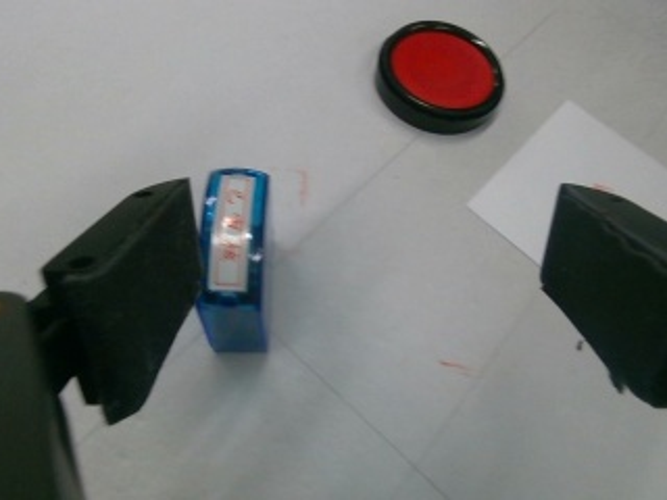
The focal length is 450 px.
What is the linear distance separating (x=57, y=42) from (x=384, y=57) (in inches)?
6.49

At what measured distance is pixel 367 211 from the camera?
0.20 m

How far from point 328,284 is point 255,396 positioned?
52 mm

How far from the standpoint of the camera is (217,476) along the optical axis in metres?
0.15

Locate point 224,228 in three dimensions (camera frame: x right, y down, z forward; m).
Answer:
(-0.032, -0.006, 0.134)

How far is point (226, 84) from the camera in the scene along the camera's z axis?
0.742ft

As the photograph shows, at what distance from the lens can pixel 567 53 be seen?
27.0 centimetres

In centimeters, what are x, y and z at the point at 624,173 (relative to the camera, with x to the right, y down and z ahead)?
(15.2, -4.0, 23.2)

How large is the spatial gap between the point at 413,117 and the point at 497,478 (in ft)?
0.53

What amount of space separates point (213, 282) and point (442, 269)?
0.10 metres

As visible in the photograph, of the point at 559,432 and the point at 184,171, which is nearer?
the point at 559,432

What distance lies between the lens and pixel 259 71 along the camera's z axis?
232 mm

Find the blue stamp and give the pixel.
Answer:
(236,259)

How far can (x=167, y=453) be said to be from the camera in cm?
15.2

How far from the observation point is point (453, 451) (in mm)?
162

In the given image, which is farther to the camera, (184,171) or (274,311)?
(184,171)

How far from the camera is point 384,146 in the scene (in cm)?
22.1

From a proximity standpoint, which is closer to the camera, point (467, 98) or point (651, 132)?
point (467, 98)
